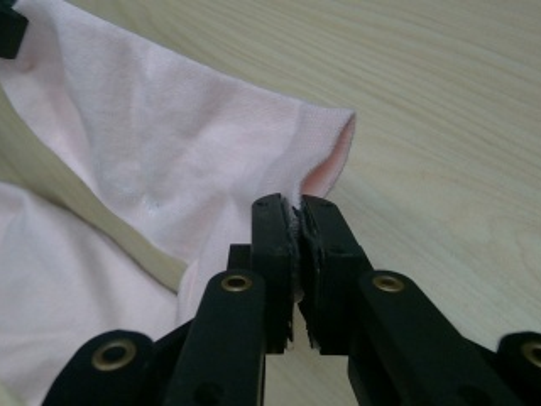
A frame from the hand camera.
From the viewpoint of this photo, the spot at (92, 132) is 15 cm away.
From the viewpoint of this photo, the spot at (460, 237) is 18 cm away.
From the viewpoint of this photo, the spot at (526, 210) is 18 cm away.
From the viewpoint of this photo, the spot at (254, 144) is 12 cm away.
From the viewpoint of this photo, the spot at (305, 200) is 9 cm away.
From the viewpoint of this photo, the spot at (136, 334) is 6 cm away.
